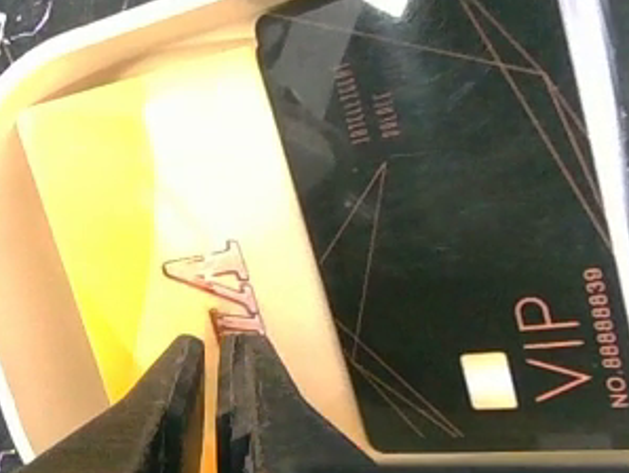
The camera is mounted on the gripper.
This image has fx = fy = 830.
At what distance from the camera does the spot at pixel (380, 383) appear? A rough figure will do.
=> 158 millimeters
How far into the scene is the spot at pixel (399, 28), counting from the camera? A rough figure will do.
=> 138 millimeters
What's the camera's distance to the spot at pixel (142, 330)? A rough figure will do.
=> 159 millimeters
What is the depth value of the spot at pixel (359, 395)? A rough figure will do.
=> 160 millimeters
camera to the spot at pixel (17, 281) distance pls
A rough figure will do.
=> 159 millimeters
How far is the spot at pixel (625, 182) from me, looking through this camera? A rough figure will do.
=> 137 millimeters
